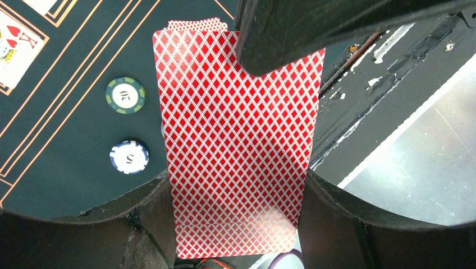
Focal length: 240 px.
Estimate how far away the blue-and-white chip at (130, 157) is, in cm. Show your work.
True span ~ 4.2 cm
Endpoints: (112, 148), (146, 165)
Span in pixels = sqrt((146 - 112)**2 + (165 - 148)**2) = 38 px
Distance = focal length * true span / span in pixels = 240 * 4.2 / 38 = 26.5 cm
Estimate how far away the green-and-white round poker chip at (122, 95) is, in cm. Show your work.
True span ~ 4.1 cm
Endpoints: (105, 95), (145, 95)
Span in pixels = 145 - 105 = 40 px
Distance = focal length * true span / span in pixels = 240 * 4.1 / 40 = 24.6 cm
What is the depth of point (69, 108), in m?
0.27
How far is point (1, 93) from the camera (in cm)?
25.2
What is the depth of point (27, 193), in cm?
29.0
